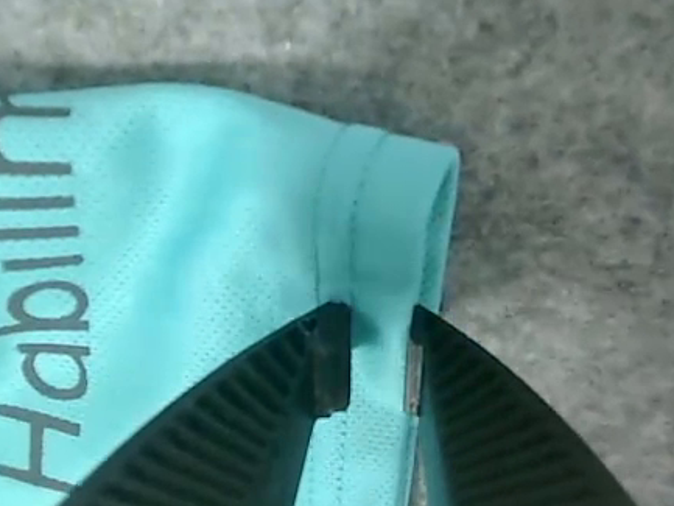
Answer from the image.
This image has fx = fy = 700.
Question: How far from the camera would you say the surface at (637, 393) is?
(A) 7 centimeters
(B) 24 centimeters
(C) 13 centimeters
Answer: (C)

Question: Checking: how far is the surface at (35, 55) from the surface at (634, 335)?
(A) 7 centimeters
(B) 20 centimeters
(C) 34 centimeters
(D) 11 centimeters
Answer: (D)

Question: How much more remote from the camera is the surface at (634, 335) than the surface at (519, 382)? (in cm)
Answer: 2 centimeters.

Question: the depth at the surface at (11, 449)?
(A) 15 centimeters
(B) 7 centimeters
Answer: (A)

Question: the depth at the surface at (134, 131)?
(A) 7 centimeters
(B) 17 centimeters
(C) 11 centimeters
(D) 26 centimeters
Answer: (C)

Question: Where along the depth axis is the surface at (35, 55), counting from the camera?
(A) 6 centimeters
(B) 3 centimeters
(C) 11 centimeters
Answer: (C)

